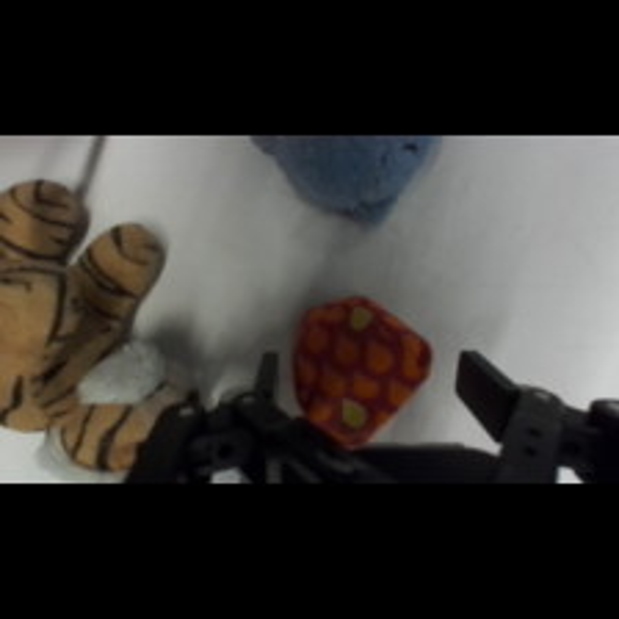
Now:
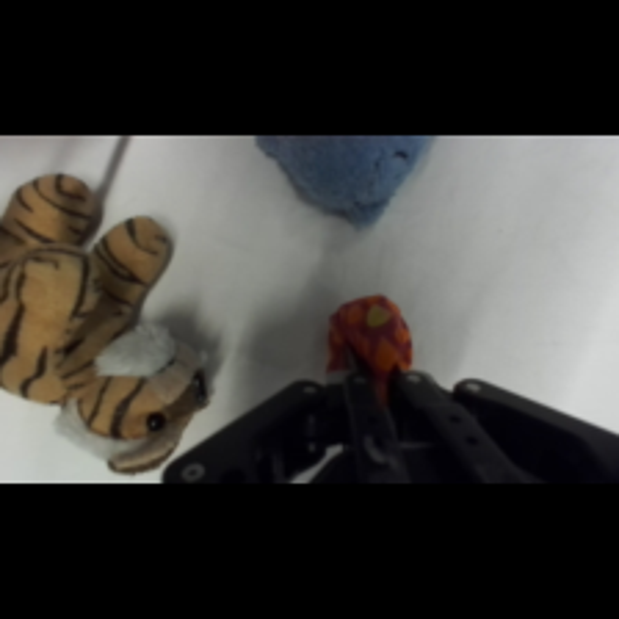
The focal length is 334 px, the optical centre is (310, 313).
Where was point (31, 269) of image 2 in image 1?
[1, 292]
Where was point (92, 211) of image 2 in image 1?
[76, 219]
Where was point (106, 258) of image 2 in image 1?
[91, 270]
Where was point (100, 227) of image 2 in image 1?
[86, 236]
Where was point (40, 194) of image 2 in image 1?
[17, 204]
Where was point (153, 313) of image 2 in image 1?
[145, 327]
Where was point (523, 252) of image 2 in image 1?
[545, 250]
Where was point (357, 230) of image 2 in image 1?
[363, 230]
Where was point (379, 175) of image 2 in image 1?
[387, 171]
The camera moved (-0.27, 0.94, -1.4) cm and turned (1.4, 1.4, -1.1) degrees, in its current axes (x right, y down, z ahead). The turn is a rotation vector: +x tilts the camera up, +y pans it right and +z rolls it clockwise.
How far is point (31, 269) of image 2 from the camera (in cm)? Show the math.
Same point in image 1: (1, 292)
Lens distortion: small
With the camera's turn undone = (1, 292) rotated by (-1.4, -1.4, 1.1) degrees = (-14, 294)
Parallax in x = -14 - 31 = -45 px
Pixels from centre = -14 - 310 = -324 px
Depth = (focal length * move right - pixels from centre * move ahead) / parallax = (334 * (-0.27) - (-324) * (-1.4)) / (-45) = (-90.18 - 453.6) / (-45) = -543.78 / (-45) = 12.1 cm
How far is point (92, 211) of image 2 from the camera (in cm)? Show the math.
Same point in image 1: (76, 219)
Lens distortion: small
With the camera's turn undone = (76, 219) rotated by (-1.4, -1.4, 1.1) degrees = (67, 222)
Parallax in x = 67 - 92 = -25 px
Pixels from centre = 67 - 310 = -243 px
Depth = (focal length * move right - pixels from centre * move ahead) / parallax = (334 * (-0.27) - (-243) * (-1.4)) / (-25) = (-90.18 - 340.2) / (-25) = -430.38 / (-25) = 17.2 cm
